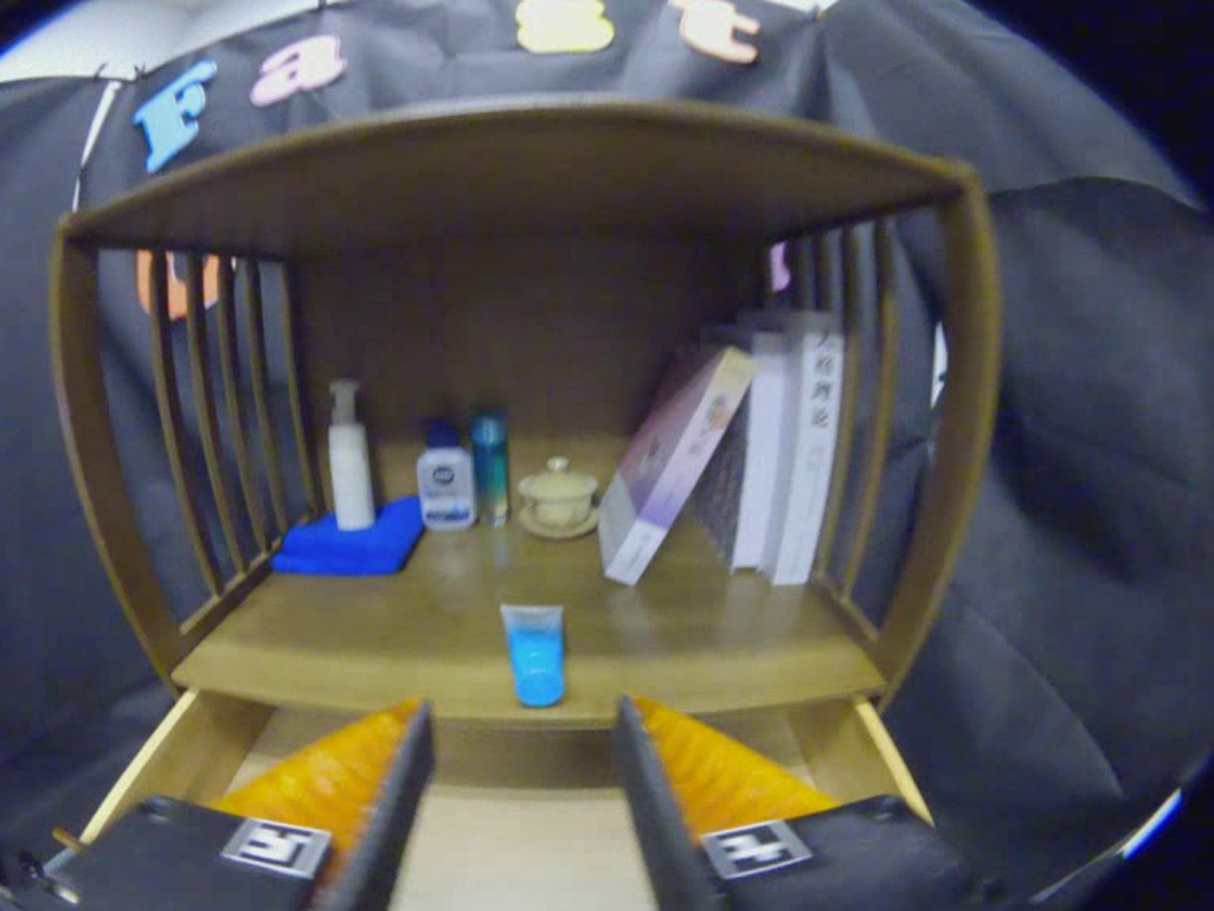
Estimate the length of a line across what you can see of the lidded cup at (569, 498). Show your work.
Physical size ~ 8.0 cm
Edges: (519, 498), (598, 498)
Size in pixels = 598 - 519 = 79 px
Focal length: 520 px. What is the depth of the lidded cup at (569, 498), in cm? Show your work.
Depth = focal length * physical size / size in pixels = 520 * 8.0 / 79 = 52.7 cm
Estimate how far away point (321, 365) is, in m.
0.542
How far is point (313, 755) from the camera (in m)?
0.101
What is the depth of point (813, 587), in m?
0.408
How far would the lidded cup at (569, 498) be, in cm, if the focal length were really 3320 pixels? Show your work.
Depth = focal length * physical size / size in pixels = 3320 * 8.0 / 79 = 336.2 cm
